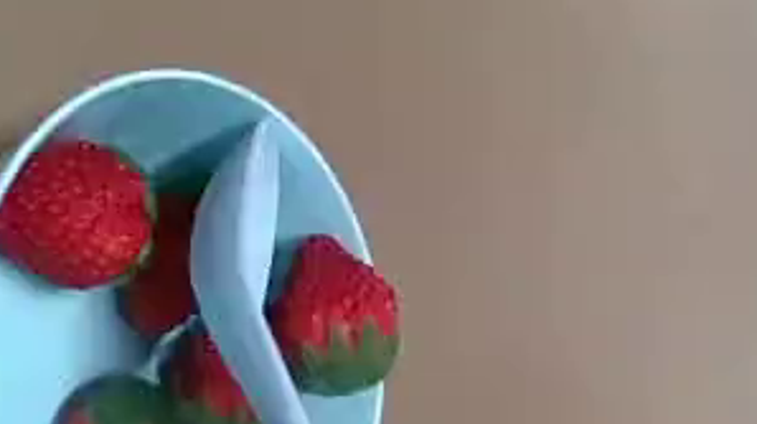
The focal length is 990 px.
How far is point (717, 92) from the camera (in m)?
0.528
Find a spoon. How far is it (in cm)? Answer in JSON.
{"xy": [234, 232], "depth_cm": 19.7}
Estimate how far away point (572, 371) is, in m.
0.425
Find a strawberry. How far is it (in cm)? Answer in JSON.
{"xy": [74, 212], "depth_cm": 20.1}
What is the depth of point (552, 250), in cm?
40.6
